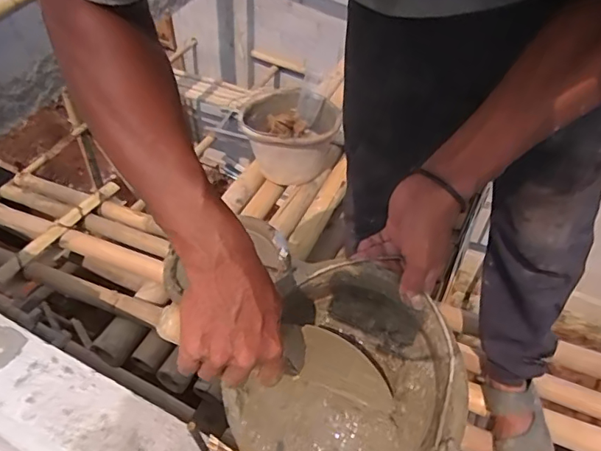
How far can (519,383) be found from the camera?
94.7cm

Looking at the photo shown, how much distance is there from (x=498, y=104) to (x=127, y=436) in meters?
0.57

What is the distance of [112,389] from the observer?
0.67 metres

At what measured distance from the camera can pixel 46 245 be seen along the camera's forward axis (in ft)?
4.27

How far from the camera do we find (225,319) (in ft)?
1.27

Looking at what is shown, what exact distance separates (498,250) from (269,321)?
56.0 centimetres

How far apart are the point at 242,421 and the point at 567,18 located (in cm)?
49.7

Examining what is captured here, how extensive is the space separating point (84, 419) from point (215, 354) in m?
0.37

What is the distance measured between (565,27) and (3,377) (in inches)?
29.94

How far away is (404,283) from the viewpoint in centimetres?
48.5

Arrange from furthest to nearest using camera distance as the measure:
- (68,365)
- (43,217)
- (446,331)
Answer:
(43,217) > (68,365) > (446,331)

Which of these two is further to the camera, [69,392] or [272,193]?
[272,193]

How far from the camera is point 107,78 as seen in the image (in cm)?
36.7

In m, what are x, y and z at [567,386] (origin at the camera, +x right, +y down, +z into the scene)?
(0.555, 0.334, 1.058)

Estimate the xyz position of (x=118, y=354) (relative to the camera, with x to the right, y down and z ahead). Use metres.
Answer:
(-0.419, 0.295, 1.171)

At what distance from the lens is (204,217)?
0.38 meters

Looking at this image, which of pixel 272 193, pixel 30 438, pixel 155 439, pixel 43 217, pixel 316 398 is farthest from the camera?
pixel 272 193

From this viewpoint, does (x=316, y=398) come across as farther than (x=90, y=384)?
No

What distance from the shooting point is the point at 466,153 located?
446 millimetres

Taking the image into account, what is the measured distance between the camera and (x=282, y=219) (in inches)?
58.61

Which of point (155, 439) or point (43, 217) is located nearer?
point (155, 439)

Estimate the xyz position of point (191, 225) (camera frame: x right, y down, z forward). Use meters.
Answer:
(-0.082, 0.000, 0.383)

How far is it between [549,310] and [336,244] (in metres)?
0.85
